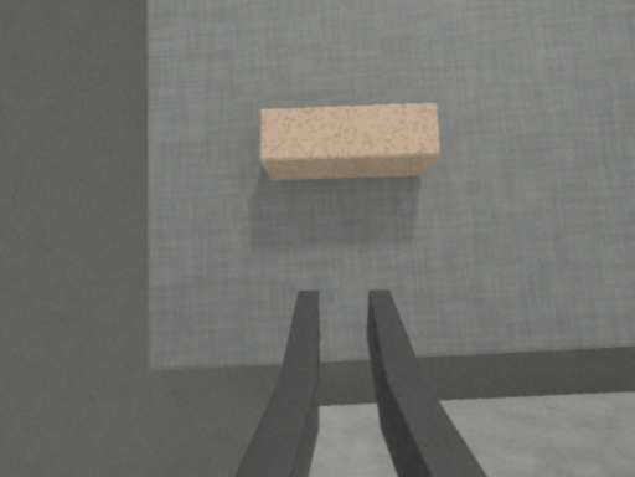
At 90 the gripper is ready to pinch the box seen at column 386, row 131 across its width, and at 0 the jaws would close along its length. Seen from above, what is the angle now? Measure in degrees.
About 1 deg.
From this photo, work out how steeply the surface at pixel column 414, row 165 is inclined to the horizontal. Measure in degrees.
About 90 deg.
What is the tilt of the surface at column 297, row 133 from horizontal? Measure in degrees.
About 0 deg.
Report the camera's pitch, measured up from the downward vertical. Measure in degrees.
About 7 deg.
